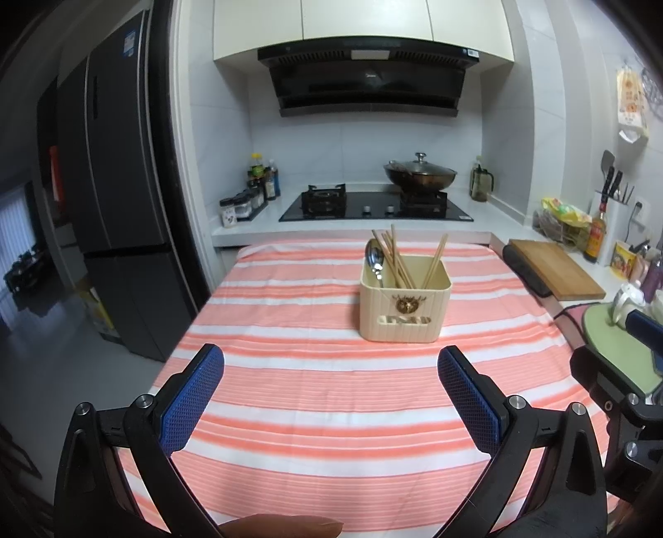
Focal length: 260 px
I'd like the distance from the camera to the spot at pixel 462,258.
[a] 148cm
[b] 72cm
[b] 72cm
Depth reading at the spot at pixel 325,293?
[a] 38cm
[b] 99cm
[c] 158cm
[d] 62cm
[d] 62cm
Identify the one closer to the camera: the spot at pixel 534,393 or the spot at pixel 389,209.
[a] the spot at pixel 389,209
[b] the spot at pixel 534,393
[b] the spot at pixel 534,393
I'd like the distance from the camera to the spot at pixel 238,120.
[a] 102cm
[b] 23cm
[c] 49cm
[d] 11cm
[a] 102cm
So how far away from us is the spot at pixel 144,203 in this picture?
[a] 140cm
[b] 77cm
[b] 77cm
The spot at pixel 467,458 — depth?
[a] 38cm
[b] 24cm
[b] 24cm
